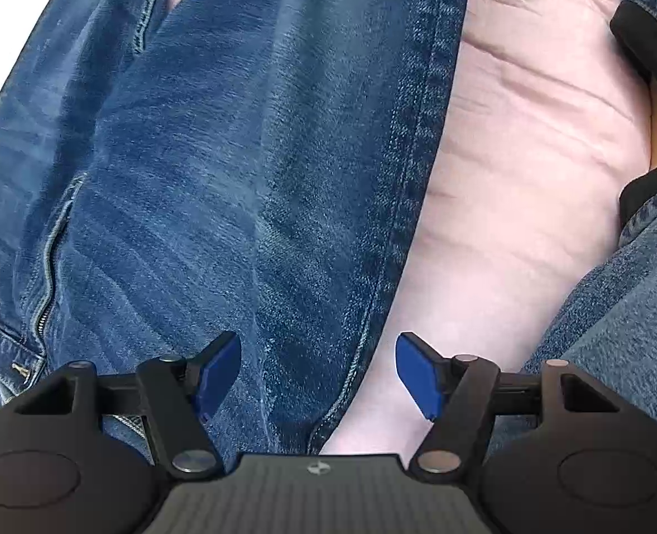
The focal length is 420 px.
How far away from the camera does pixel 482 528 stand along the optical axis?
46mm

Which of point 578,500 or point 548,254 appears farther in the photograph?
point 548,254

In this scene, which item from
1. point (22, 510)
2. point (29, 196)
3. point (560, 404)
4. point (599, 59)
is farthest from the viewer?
point (29, 196)

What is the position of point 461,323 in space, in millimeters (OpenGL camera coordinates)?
(65, -28, -192)

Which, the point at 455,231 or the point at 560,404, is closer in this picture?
the point at 560,404

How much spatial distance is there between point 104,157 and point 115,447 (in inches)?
9.05

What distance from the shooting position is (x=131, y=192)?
22.1 centimetres

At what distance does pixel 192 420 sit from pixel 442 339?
5.71 inches

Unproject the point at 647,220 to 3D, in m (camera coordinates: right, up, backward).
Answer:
(0.160, 0.020, -0.161)

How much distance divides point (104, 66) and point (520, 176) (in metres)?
0.28

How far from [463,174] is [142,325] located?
189 millimetres

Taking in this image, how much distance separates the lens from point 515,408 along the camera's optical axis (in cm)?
8.8

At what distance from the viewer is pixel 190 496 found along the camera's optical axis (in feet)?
0.17

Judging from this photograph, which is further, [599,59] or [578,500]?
[599,59]

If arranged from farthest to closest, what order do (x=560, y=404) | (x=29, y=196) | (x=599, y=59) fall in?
1. (x=29, y=196)
2. (x=599, y=59)
3. (x=560, y=404)

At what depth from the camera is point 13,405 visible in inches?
2.55

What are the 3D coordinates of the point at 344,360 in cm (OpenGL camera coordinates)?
(0.7, -4.0, -17.2)

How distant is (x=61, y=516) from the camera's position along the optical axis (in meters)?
0.04

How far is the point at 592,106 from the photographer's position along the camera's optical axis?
0.18 m

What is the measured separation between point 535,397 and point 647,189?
0.16 m

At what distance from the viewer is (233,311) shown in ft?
0.63

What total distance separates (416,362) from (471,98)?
148 millimetres

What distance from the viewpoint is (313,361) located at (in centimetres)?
17.2
